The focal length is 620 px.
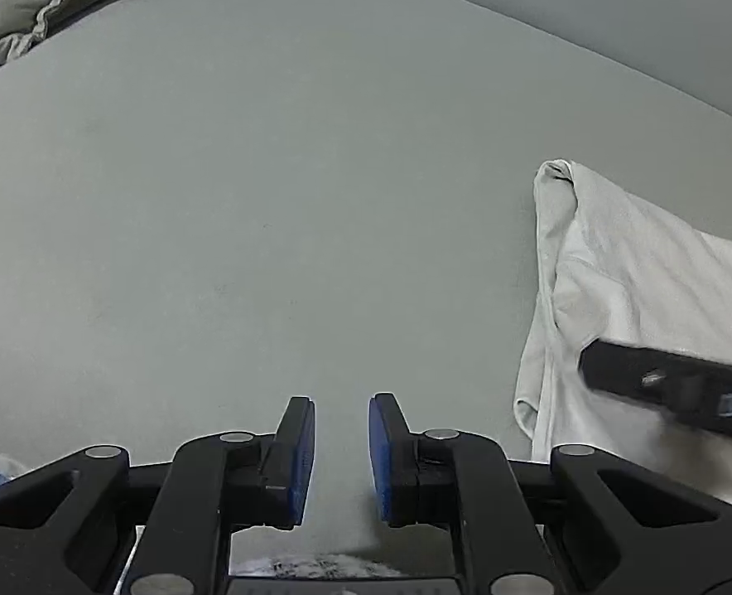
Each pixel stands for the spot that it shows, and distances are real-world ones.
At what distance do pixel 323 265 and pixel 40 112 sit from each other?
22.3 centimetres

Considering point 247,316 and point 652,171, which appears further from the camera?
point 652,171

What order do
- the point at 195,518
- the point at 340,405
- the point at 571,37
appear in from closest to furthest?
the point at 195,518 < the point at 340,405 < the point at 571,37

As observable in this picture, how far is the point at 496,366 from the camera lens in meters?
0.302

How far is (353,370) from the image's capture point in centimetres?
28.3

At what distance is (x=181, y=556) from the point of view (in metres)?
0.065

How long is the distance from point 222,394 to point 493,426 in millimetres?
123

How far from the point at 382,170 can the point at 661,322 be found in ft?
0.659

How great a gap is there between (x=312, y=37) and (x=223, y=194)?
0.221m

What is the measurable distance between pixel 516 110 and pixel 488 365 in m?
0.263

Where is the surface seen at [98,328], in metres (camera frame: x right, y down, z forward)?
(-0.124, 0.016, 0.267)

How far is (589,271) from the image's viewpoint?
1.115 feet

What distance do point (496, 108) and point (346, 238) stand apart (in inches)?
8.35

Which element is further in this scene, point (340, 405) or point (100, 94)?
point (100, 94)

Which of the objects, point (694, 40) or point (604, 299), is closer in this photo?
point (604, 299)

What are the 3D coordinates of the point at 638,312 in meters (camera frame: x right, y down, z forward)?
(0.162, 0.010, 0.342)

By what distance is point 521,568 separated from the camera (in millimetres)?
64

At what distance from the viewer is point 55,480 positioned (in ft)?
0.260

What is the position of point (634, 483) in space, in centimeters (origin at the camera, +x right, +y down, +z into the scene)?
(3.9, 2.8, 8.1)

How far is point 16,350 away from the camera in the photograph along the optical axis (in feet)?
0.817

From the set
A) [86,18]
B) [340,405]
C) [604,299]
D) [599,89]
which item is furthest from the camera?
[599,89]

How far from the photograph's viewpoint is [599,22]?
0.634 metres

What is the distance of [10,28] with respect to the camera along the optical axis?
0.404m
